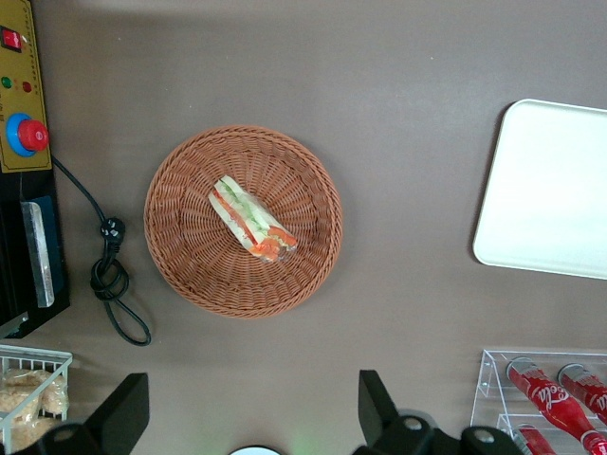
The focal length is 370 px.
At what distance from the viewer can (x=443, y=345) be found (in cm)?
64.7

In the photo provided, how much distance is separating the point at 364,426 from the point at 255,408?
0.595 metres

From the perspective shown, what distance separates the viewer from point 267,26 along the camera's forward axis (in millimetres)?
543

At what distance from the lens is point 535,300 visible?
0.633 m

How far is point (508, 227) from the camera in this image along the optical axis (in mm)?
604

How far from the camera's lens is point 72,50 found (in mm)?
543

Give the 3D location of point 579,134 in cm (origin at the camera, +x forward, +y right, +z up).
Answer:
(57.8, 43.3, 15.5)

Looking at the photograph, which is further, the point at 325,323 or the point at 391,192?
the point at 325,323

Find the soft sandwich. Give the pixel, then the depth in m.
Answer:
(251,218), 0.498 m

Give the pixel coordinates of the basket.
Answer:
(191, 276)

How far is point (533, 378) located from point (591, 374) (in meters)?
0.122

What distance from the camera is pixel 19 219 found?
1.631 feet

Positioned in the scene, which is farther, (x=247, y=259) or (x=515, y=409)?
(x=515, y=409)

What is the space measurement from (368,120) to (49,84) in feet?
1.595

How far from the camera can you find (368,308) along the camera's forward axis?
2.072 ft

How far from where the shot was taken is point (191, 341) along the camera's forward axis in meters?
0.638

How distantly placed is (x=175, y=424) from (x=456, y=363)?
0.521m

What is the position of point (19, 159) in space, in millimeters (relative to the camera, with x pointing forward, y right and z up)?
(492, -386, 98)
